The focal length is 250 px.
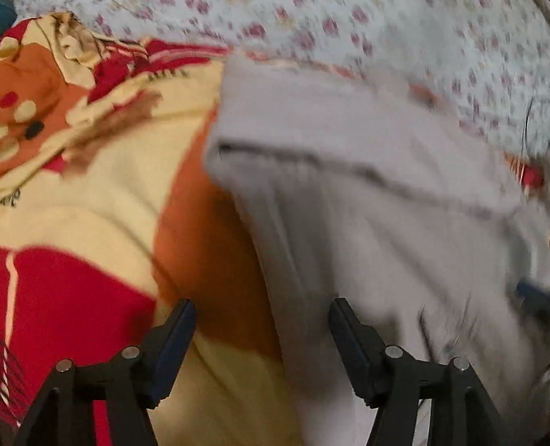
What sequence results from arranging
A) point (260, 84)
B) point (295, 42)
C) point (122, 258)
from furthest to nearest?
point (295, 42)
point (260, 84)
point (122, 258)

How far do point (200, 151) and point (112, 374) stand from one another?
0.159 metres

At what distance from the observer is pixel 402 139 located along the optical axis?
0.648 ft

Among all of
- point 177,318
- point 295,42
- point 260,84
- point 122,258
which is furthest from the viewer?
point 295,42

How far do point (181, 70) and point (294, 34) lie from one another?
18.0 centimetres

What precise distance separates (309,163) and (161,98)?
0.159 metres

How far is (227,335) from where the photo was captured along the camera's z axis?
0.394 ft

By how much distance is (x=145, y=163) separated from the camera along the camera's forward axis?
6.35 inches

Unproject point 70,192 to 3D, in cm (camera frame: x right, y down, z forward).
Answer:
(-15.1, -2.6, 13.8)

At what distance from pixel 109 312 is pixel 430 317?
0.190m

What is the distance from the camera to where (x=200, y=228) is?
0.145 metres

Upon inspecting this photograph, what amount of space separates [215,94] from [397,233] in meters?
0.204

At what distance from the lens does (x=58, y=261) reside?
0.353 feet

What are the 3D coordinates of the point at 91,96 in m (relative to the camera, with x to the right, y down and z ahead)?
(-0.219, -0.160, 0.212)

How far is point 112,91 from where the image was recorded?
21.7cm

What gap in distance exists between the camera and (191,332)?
100mm

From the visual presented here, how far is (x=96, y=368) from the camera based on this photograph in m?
0.059

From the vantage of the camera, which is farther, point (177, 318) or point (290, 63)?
point (290, 63)

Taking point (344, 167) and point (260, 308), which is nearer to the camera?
point (260, 308)

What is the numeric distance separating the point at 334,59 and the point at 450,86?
0.756 ft

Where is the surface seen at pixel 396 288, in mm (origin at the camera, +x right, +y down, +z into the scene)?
(71, 37, 128)

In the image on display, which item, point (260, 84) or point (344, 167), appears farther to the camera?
point (260, 84)

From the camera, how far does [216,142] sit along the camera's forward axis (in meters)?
0.153
